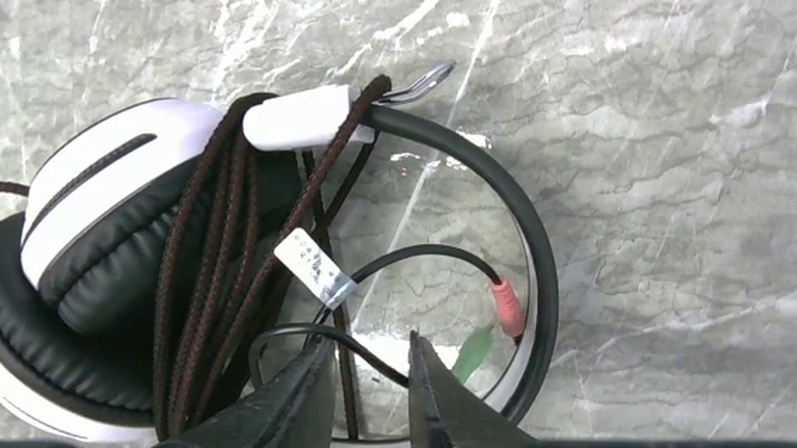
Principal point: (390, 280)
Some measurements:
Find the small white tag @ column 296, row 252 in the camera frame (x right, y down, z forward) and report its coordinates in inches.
-1.2, -0.4, 6.9
